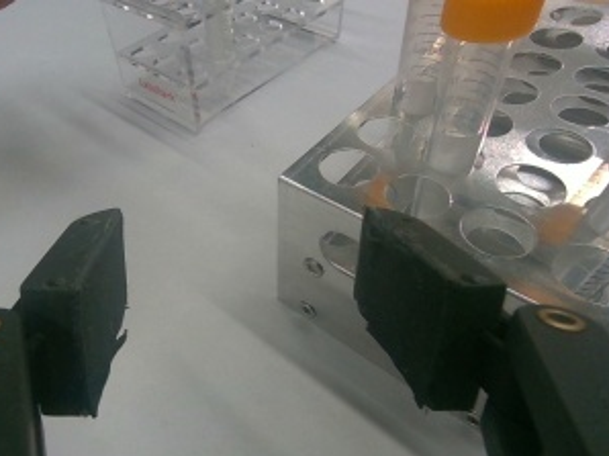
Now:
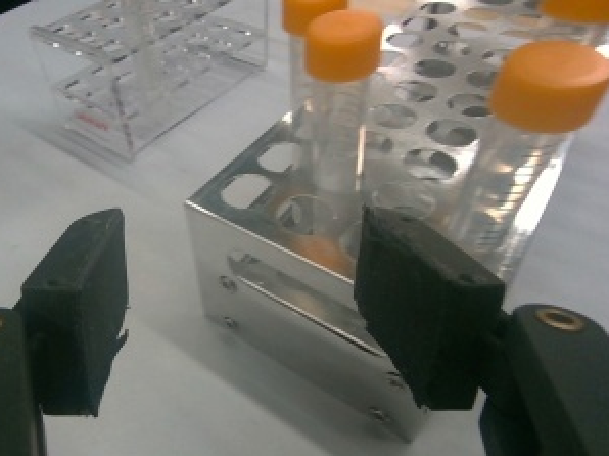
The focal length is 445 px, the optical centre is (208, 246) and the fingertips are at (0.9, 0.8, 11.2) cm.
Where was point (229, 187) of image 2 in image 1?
[327, 161]
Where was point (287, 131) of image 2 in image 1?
[387, 104]
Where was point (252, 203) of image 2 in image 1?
[347, 181]
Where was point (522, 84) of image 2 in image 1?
out of view
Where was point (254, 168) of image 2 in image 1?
[353, 143]
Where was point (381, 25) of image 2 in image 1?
out of view
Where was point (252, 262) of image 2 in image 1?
[347, 244]
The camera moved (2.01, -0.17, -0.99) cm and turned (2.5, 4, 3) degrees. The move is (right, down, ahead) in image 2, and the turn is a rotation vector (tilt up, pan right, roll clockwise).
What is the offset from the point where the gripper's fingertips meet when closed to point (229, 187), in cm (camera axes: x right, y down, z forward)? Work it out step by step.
Same point in image 1: (327, 161)
Lens distortion: small
Corrected for the turn = (327, 161) rotated by (-2.5, -4, -3) degrees = (290, 177)
Disparity in x = 290 - 229 = 61 px
Pixels from centre = 290 - 208 = 82 px
Depth = (focal length * move right - pixels from centre * move ahead) / disparity = (445 * 2.01 - 82 * (-0.99)) / 61 = (894.45 - (-81.18)) / 61 = 975.63 / 61 = 16.0 cm
Right of the camera = (x - centre x) * depth / focal length = (229 - 208) * 16.0 / 445 = 0.8 cm
Down from the camera = (y - centre y) * depth / focal length = (187 - 246) * 16.0 / 445 = -2.1 cm
From the fingertips = (right, down, depth) - fingertips = (0.8, -2.1, 16.0) - (0.9, 0.8, 11.2) = (-0.1, -2.9, 4.8) cm
Between the fingers? no
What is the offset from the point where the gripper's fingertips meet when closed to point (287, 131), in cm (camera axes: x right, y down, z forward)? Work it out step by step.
Same point in image 1: (387, 104)
Lens distortion: small
Corrected for the turn = (387, 104) rotated by (-2.5, -4, -3) degrees = (343, 120)
Disparity in x = 343 - 287 = 56 px
Pixels from centre = 343 - 208 = 135 px
Depth = (focal length * move right - pixels from centre * move ahead) / disparity = (445 * 2.01 - 135 * (-0.99)) / 56 = (894.45 - (-133.65)) / 56 = 1028.1 / 56 = 18.4 cm
Right of the camera = (x - centre x) * depth / focal length = (287 - 208) * 18.4 / 445 = 3.3 cm
Down from the camera = (y - centre y) * depth / focal length = (131 - 246) * 18.4 / 445 = -4.8 cm
From the fingertips = (right, down, depth) - fingertips = (3.3, -4.8, 18.4) - (0.9, 0.8, 11.2) = (2.4, -5.6, 7.2) cm
Between the fingers? no
